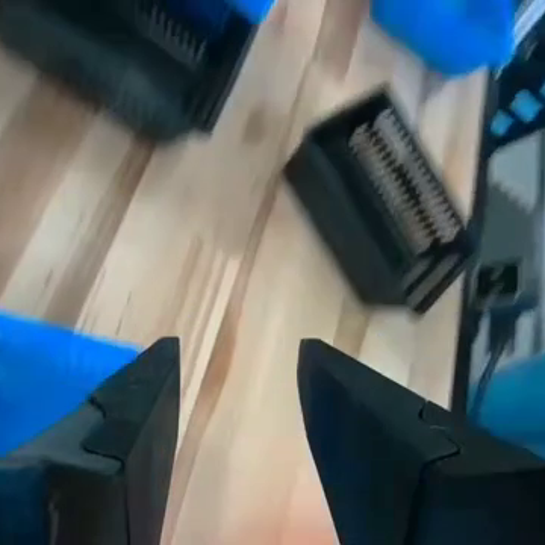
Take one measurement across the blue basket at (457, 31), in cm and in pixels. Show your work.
Actual span ≈ 11.9 cm
Opposite edges: (394, 37), (512, 37)
Span in the image = 512 - 394 = 118 px
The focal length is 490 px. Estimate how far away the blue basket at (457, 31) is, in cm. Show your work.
Depth = focal length * actual span / span in the image = 490 * 11.9 / 118 = 49.4 cm
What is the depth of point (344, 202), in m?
0.353
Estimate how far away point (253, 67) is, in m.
0.399
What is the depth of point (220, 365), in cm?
32.7
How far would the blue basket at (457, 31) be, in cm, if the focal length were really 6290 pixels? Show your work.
Depth = focal length * actual span / span in the image = 6290 * 11.9 / 118 = 634.3 cm
